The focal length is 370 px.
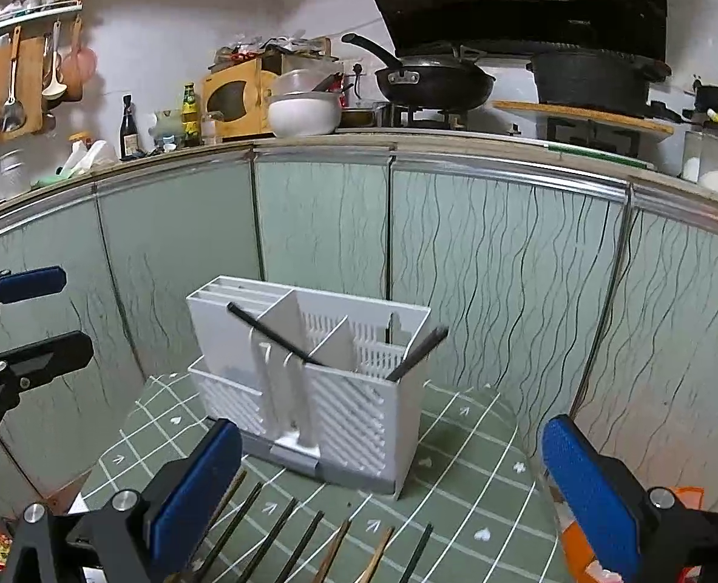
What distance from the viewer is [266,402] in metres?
0.34

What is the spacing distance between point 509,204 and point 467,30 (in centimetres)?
76.2

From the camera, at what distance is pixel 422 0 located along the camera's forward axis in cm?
89.6

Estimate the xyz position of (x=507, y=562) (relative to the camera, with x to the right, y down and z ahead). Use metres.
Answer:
(0.132, 0.247, 0.255)

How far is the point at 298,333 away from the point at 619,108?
0.76 m

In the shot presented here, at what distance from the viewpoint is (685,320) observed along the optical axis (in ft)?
1.39

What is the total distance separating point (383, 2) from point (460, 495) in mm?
1330

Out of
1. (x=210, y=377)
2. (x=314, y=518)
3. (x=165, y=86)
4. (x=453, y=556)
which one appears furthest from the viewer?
(x=165, y=86)

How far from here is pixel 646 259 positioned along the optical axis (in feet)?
1.47

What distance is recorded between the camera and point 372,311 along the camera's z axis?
1.123 feet

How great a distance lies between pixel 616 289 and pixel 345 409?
0.48 metres

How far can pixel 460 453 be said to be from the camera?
0.39m

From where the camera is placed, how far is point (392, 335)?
0.34 meters

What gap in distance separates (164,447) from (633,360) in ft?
2.38

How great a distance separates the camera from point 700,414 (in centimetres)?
42.7

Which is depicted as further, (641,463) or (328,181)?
(328,181)

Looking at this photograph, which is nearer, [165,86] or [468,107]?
[468,107]

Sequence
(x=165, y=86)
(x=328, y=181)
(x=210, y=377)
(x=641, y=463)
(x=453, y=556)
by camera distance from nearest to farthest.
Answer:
(x=453, y=556), (x=210, y=377), (x=641, y=463), (x=328, y=181), (x=165, y=86)

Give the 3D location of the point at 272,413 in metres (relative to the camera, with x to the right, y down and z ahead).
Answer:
(-0.087, 0.120, 0.352)

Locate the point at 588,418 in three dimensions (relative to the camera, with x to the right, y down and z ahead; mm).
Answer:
(437, 239, 587)

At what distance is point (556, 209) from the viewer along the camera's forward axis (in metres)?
0.54

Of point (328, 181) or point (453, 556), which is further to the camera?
point (328, 181)

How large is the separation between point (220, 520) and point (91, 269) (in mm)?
659
